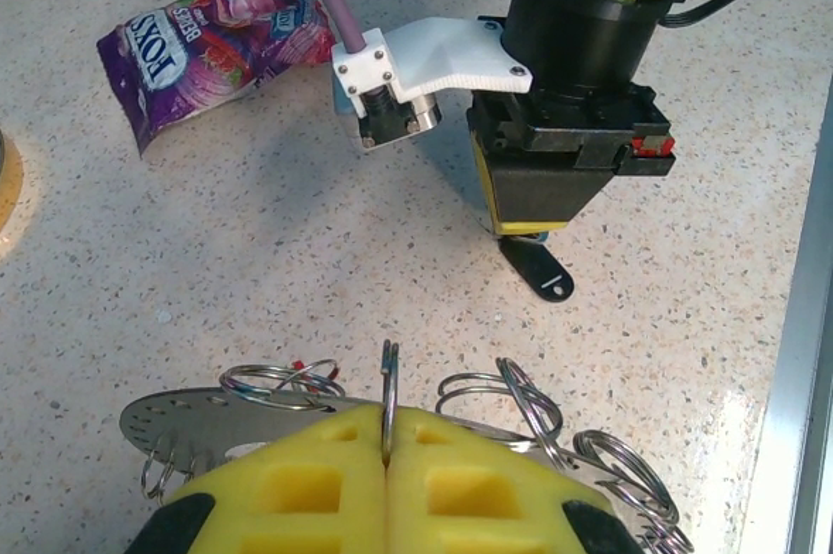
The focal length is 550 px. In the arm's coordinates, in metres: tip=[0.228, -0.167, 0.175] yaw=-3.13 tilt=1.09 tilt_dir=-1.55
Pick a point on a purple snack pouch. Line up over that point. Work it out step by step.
Purple snack pouch: at (190, 55)
Spot straight below the gripper: (400, 549)
Offset right in the image ≈ -0.131 m
Offset up in the image ≈ 0.269 m
Image right, in the arm's axes = (cos(yaw), sin(yaw)) = (cos(-3.13), sin(-3.13)) = (-1.000, -0.012)
Image up, in the arm's axes = (-sin(yaw), cos(yaw)) = (0.012, -1.000)
Move = offset right * image right + offset up * image up = -0.131 * (-1.000, -0.012) + 0.269 * (0.012, -1.000) = (0.134, -0.267) m
New position = tip + move = (0.228, -0.167) + (0.134, -0.267) = (0.362, -0.434) m
Length of the move = sqrt(0.134^2 + (-0.267)^2) = 0.299 m
Lined up already (within 0.02 m)? 0.299 >= 0.02, so no
